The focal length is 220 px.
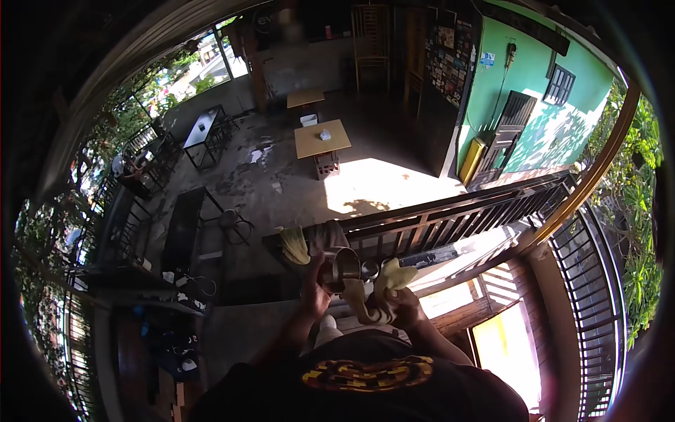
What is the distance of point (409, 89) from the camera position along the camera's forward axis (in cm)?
266.0

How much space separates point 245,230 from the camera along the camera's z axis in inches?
93.57

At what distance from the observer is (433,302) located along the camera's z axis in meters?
1.336

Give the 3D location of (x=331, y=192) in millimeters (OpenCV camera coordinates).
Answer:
(-89, -276, 2628)

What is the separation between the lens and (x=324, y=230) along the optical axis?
2.657 feet

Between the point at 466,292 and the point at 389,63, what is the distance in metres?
3.315

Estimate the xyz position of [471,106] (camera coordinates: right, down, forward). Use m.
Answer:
(1.324, -1.080, 1.661)

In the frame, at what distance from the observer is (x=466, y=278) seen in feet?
4.771

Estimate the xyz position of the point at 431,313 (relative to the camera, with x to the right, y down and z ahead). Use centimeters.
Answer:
(63.9, 67.8, 129.0)

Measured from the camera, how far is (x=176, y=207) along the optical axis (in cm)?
199.2

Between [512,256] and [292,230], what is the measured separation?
1774mm

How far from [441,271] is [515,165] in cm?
246.1

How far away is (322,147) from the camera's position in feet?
7.261

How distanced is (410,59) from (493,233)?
2.331m

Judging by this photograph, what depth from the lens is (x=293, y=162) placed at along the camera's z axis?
299.7 cm

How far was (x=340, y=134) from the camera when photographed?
232.9cm
